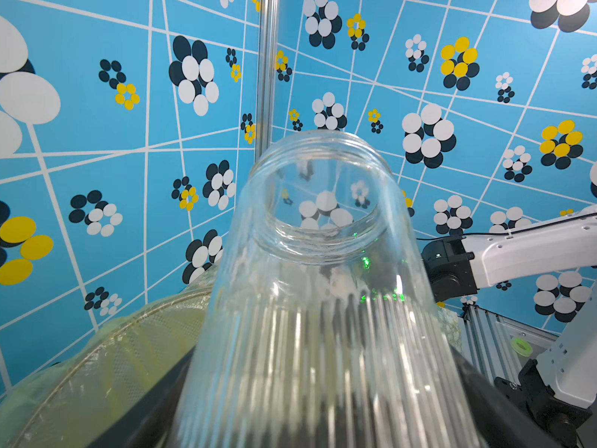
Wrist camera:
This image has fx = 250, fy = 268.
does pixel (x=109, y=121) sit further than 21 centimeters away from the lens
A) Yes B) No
A)
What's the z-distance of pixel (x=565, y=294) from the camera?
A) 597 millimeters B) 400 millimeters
A)
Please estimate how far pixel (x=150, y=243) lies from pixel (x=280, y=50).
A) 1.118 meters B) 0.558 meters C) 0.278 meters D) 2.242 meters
B)
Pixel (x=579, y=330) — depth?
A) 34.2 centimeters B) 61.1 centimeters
A)
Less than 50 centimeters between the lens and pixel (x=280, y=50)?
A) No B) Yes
A)
